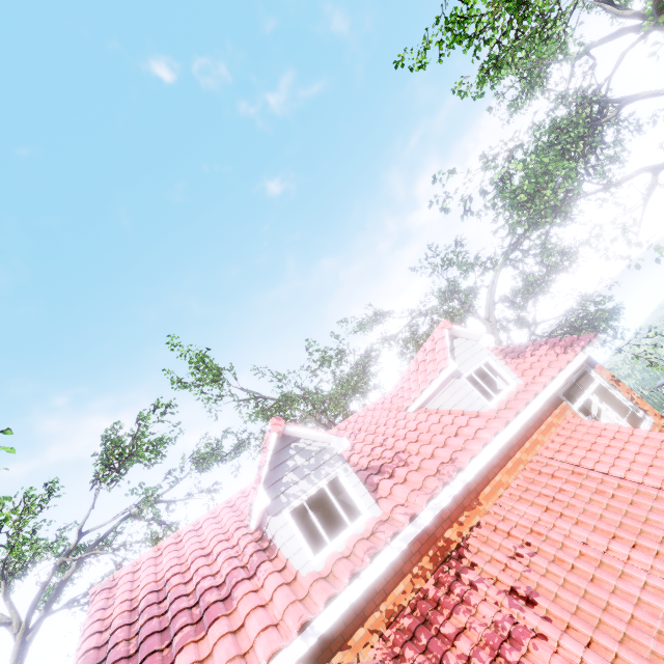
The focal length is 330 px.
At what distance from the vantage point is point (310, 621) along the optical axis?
5.48 m

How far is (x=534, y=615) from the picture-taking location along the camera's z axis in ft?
17.2

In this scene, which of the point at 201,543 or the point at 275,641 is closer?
the point at 275,641

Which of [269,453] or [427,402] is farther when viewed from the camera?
[427,402]

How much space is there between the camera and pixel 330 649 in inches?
214

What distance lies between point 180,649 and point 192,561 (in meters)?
2.51

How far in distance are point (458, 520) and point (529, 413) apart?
3347 mm

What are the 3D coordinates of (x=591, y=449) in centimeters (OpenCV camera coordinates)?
(635, 288, 812)

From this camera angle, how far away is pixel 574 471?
7.65 m

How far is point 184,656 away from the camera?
5.31 metres

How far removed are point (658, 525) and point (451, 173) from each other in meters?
8.01

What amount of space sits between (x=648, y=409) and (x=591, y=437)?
3.87 meters

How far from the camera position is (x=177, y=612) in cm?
636

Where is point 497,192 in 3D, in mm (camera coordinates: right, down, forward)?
(8107, -6837, 16266)

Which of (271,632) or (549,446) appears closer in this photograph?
(271,632)

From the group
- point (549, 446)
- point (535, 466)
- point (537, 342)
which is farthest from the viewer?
point (537, 342)

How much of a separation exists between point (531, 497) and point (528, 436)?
6.23ft

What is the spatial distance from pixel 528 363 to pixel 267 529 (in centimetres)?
922

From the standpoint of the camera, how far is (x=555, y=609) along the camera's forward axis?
5.24m

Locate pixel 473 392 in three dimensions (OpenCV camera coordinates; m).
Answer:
(3.95, 1.69, 9.26)

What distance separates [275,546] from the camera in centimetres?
712

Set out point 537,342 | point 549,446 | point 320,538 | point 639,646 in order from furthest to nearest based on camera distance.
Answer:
point 320,538, point 537,342, point 549,446, point 639,646

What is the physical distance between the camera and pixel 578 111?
1283 cm
